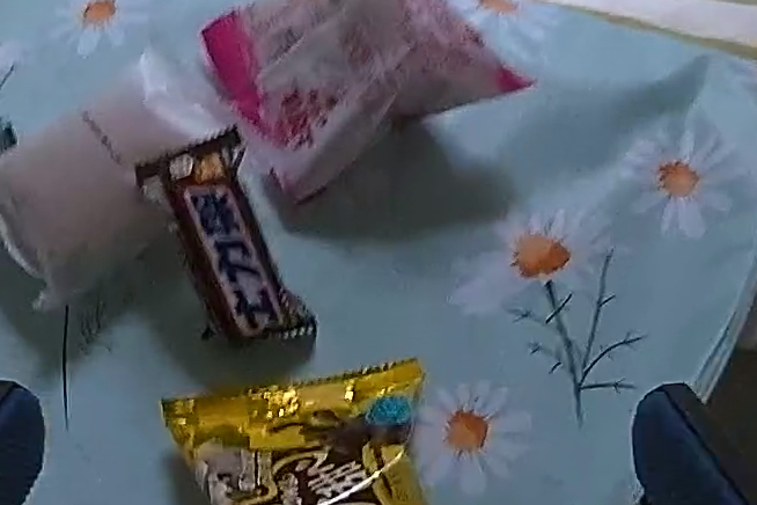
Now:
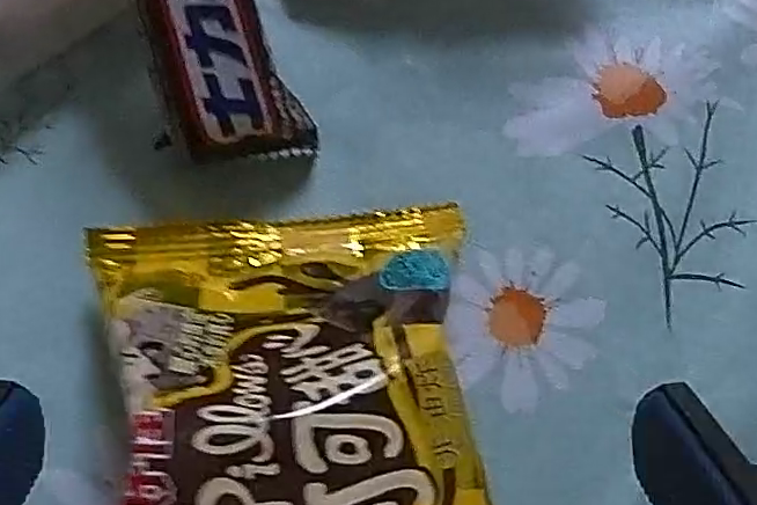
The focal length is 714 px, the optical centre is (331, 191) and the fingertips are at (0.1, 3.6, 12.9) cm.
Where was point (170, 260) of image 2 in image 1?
[224, 416]
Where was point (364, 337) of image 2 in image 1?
[356, 457]
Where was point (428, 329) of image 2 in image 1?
[396, 448]
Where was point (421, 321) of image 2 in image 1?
[392, 443]
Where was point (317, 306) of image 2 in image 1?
[326, 439]
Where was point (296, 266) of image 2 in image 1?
[310, 414]
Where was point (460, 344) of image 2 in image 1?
[424, 455]
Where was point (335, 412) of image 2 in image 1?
[341, 503]
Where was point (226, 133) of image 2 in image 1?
[252, 328]
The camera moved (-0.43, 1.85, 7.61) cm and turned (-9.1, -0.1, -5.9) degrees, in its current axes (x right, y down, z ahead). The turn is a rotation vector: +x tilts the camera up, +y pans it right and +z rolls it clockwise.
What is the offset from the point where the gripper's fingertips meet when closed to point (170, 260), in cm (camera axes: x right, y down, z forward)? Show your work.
Match in image 1: (224, 416)
Lens distortion: too large to triangulate
Estimated depth ≈ 14.5 cm
Right of the camera = (x - centre x) · depth / focal length = (170 - 331) · 14.5 / 714 = -3.3 cm
Down from the camera = (y - centre y) · depth / focal length = (260 - 191) · 14.5 / 714 = 1.4 cm
From the fingertips = (right, down, depth) - fingertips = (-3.3, 1.4, 14.5) - (0.1, 3.6, 12.9) = (-3.4, -2.2, 1.6) cm
Is that point where the fingertips would close? no
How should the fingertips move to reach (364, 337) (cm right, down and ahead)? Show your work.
Match in image 1: (356, 457)
Lens distortion: small
Corrected for the turn = (356, 457) rotated by (9.1, 0.1, 5.9) degrees = (336, 335)
Disparity in x = 336 - 364 = -28 px
Pixels from centre = 336 - 331 = 5 px
Depth = (focal length · move right - pixels from centre · move ahead) / disparity = (714 · (-0.43) - 5 · 7.61) / (-28) = (-307.02 - 38.05) / (-28) = -345.07 / (-28) = 12.3 cm
Right of the camera = (x - centre x) · depth / focal length = (364 - 331) · 12.3 / 714 = 0.6 cm
Down from the camera = (y - centre y) · depth / focal length = (337 - 191) · 12.3 / 714 = 2.5 cm
From the fingertips = (right, down, depth) - fingertips = (0.6, 2.5, 12.3) - (0.1, 3.6, 12.9) = (0.5, -1.1, -0.6) cm
Is that point where the fingertips would close? maybe
